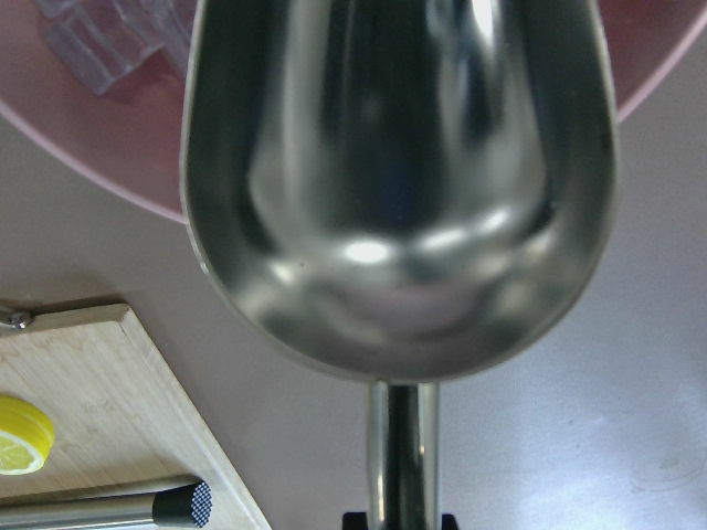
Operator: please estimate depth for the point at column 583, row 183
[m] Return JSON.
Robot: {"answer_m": 0.123}
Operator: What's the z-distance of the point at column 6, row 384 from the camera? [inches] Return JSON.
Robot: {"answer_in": 12.8}
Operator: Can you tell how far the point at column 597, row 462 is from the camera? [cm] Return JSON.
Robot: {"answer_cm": 41.0}
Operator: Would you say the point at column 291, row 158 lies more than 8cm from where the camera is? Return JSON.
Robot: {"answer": true}
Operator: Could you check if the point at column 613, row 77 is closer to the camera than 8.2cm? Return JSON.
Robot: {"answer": false}
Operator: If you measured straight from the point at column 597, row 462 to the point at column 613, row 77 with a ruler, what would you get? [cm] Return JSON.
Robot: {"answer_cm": 36.3}
